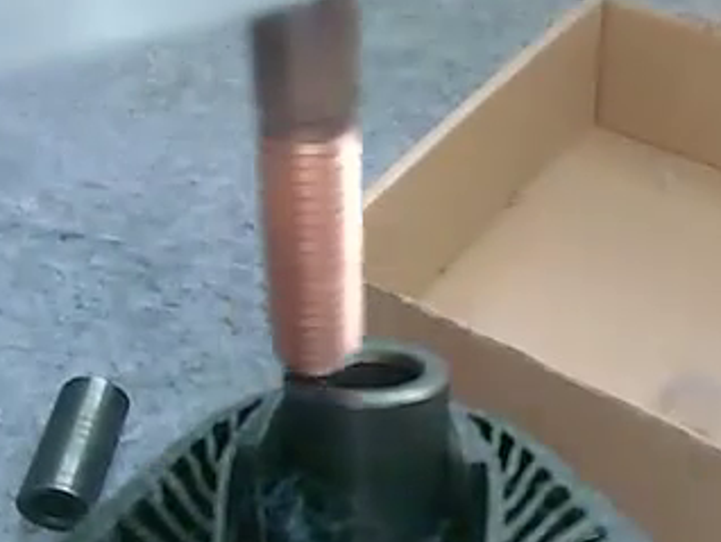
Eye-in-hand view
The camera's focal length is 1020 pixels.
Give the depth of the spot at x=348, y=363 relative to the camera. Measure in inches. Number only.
4.2
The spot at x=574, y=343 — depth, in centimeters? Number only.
28.4
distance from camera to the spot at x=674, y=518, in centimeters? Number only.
21.9
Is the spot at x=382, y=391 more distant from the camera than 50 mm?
Yes
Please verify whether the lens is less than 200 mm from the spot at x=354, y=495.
Yes
